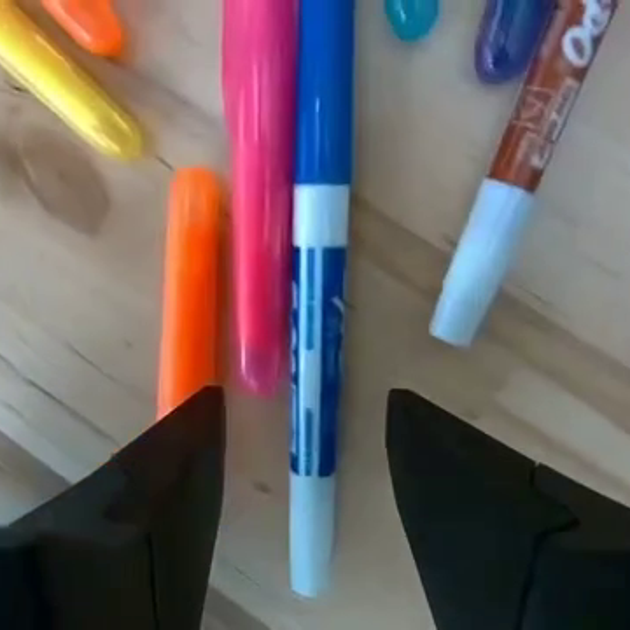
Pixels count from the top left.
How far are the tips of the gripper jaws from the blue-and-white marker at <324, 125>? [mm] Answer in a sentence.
Distance is 56 millimeters.
